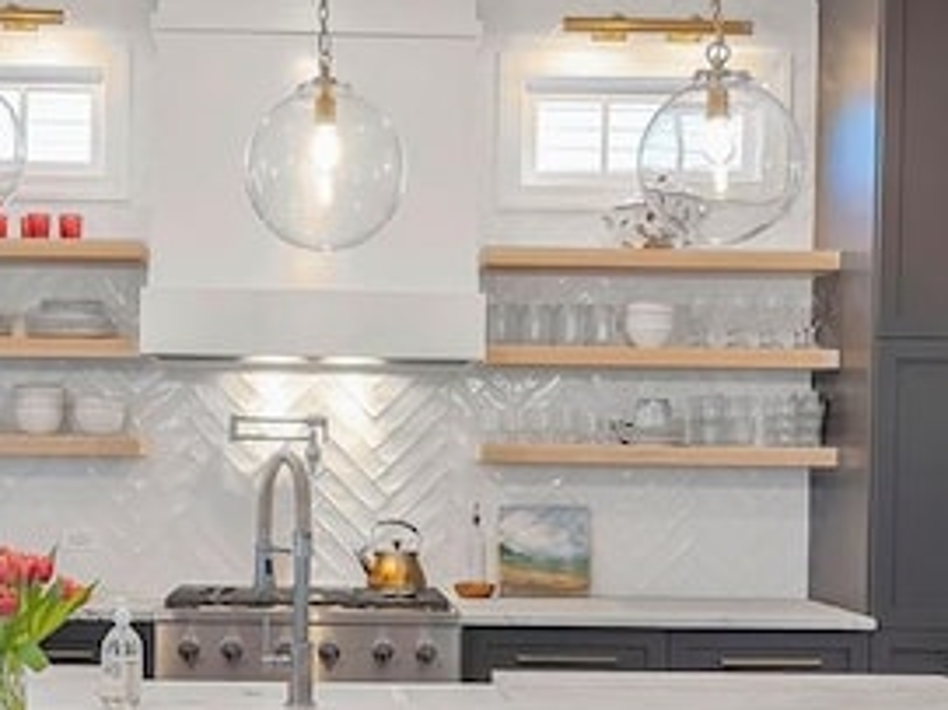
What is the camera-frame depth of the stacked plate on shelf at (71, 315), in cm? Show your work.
Edge pixels: (23, 318), (115, 317)
Physical size parallel to the image plane ≈ 28.0 cm
Size in the image = √((115 - 23)² + (318 - 317)²) = 92 px
Focal length ≈ 1730 px
Distance from the camera = focal length · physical size / size in the image = 1730 · 28.0 / 92 = 526.5 cm
